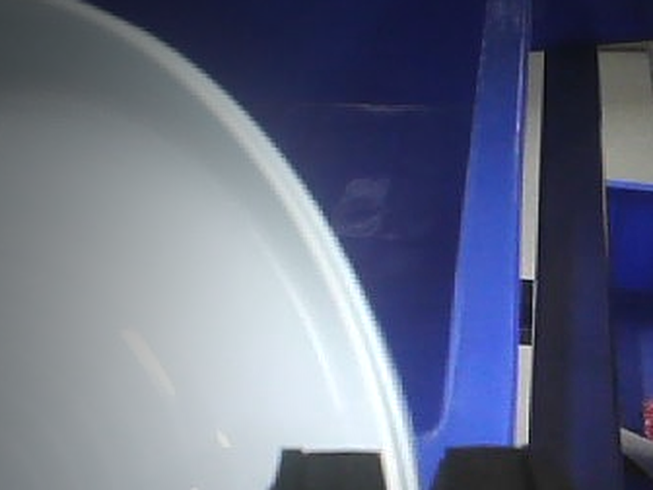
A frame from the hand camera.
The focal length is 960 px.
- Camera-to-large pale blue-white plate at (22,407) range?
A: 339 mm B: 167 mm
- B
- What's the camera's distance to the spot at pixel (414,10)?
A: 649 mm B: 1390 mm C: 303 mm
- A
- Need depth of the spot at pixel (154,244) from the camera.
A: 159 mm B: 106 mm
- A
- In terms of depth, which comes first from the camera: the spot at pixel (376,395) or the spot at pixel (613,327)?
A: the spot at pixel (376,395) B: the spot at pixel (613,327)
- A
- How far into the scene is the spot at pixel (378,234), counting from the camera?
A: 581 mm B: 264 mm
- A
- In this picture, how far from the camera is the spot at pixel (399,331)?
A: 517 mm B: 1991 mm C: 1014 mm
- A
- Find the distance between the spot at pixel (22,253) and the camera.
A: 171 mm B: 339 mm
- A
